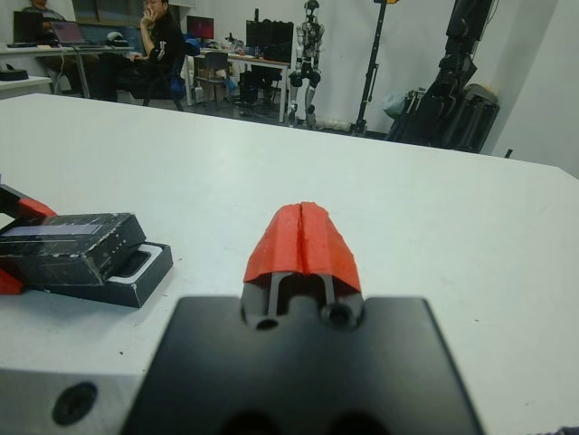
front-most of the spot at pixel [49, 398], the spot at pixel [228, 55] ... The spot at pixel [49, 398]
range to the spot at pixel [564, 138] ... 147 centimeters
the spot at pixel [132, 33] depth ... 297 centimeters
the spot at pixel [527, 20]/the spot at pixel [86, 189] farther from lens ... The spot at pixel [527, 20]
depth of the spot at pixel [85, 268] ... 17 centimeters
